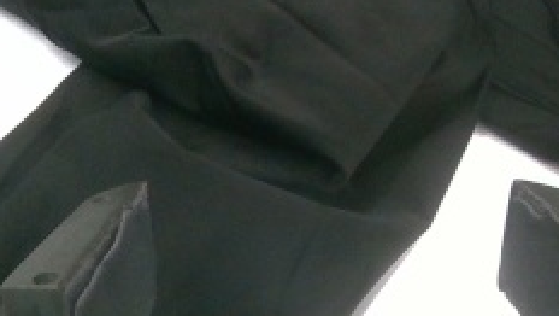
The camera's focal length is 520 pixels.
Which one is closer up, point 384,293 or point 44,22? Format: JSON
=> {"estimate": "point 384,293"}
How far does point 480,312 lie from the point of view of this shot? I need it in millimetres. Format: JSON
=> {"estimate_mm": 164}
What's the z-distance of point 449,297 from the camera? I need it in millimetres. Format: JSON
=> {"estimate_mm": 165}
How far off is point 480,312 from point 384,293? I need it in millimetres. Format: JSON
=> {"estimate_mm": 32}
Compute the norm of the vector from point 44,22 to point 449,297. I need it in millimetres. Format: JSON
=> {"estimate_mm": 175}
